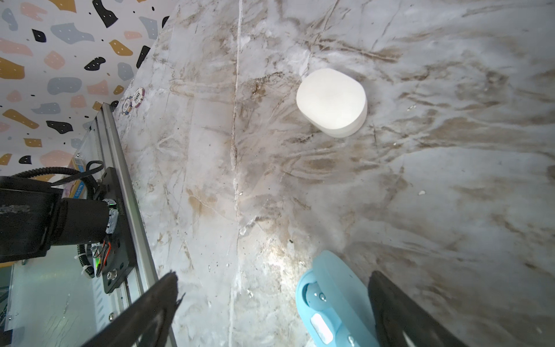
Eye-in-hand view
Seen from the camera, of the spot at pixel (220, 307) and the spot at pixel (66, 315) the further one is the spot at pixel (66, 315).
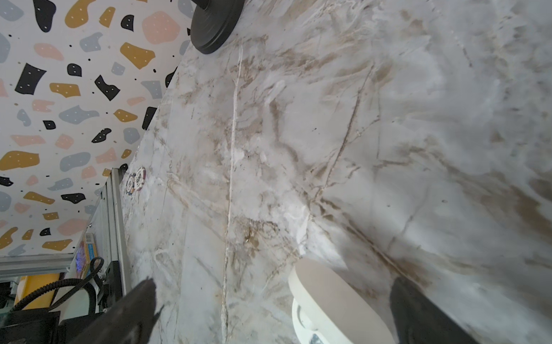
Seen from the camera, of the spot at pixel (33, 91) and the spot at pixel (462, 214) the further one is the spot at pixel (33, 91).
